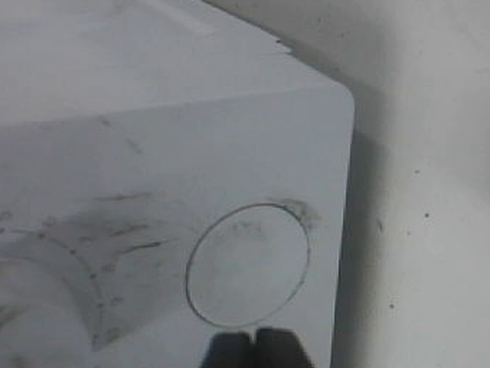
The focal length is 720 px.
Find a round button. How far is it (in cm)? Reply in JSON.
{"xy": [247, 267], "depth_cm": 18.5}
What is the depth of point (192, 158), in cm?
16.6
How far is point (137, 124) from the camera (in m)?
0.157
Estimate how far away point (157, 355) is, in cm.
18.3
